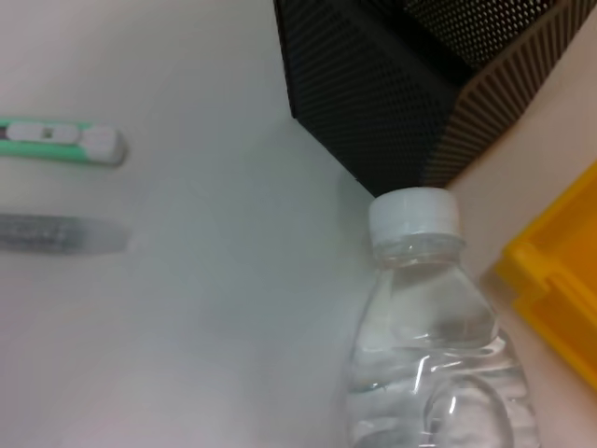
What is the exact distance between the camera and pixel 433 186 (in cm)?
22.1

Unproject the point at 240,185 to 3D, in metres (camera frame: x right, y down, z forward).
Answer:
(-0.028, -0.017, 0.246)

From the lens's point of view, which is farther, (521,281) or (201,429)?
(201,429)

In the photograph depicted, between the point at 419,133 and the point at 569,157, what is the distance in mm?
102

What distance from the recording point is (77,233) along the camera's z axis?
240 mm

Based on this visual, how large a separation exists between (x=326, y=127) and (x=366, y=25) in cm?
7.4

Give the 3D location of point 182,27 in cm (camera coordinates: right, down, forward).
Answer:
(-5.8, -9.4, 27.1)

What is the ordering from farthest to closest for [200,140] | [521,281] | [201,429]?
[200,140], [201,429], [521,281]

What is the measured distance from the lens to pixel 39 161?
253 millimetres

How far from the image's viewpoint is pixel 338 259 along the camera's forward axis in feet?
0.77

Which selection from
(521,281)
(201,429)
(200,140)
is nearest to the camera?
(521,281)

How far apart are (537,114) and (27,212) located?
0.23 metres

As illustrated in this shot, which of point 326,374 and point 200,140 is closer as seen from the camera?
point 326,374

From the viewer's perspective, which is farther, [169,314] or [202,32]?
[202,32]

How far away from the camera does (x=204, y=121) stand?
0.839 feet

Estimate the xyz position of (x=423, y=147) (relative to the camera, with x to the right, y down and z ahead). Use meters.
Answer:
(0.038, -0.025, 0.182)

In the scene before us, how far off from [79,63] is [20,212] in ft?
0.25

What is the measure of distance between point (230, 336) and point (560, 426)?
129 millimetres

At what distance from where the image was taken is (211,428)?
216 millimetres

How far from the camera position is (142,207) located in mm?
245

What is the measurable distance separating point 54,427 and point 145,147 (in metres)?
0.12

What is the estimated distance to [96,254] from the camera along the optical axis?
23.9cm

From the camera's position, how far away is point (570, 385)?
0.22 metres
